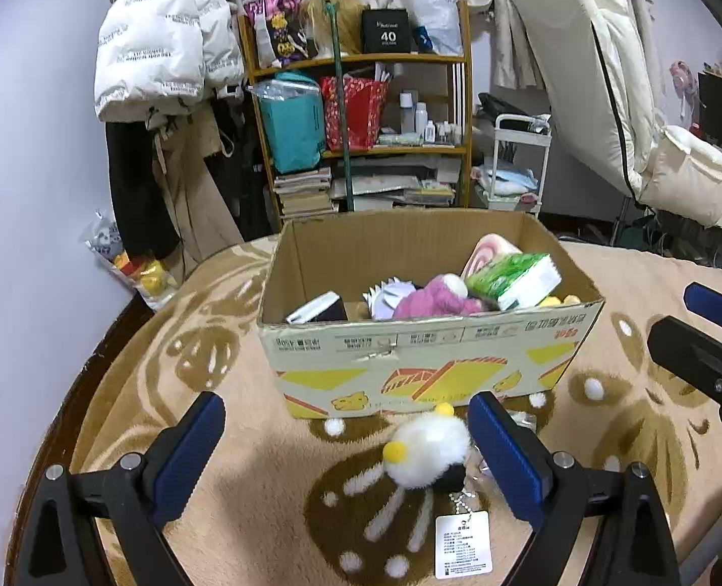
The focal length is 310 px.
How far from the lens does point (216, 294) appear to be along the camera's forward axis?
1.339 ft

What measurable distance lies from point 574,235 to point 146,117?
1755mm

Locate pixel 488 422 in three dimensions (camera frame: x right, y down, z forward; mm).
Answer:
(43, 43, 91)

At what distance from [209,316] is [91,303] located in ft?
2.75

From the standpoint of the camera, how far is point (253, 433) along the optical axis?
0.23 metres

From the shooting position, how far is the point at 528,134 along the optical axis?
2.392 ft

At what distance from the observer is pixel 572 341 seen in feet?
0.65

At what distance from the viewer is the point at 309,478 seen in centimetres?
20.2

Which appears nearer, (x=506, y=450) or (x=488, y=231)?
(x=506, y=450)

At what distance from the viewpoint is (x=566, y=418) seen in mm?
220

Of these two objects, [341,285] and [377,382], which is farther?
[341,285]

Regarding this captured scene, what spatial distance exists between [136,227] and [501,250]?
0.95 m

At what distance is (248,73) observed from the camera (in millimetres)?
732

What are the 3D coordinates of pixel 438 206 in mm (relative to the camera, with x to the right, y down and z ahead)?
(282, -316, 1075)

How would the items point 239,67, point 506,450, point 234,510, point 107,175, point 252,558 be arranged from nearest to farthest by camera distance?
point 506,450
point 252,558
point 234,510
point 239,67
point 107,175

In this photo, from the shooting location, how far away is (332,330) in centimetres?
16.7

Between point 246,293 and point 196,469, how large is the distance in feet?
1.10

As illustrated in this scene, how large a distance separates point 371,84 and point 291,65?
0.832 feet

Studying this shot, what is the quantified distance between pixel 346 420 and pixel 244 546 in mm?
134

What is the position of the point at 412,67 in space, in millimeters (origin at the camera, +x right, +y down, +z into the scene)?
(210, -874, 962)

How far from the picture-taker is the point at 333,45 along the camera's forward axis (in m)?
0.73

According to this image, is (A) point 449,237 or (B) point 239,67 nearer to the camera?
(A) point 449,237

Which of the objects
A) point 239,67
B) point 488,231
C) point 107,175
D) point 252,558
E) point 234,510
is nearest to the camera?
point 252,558
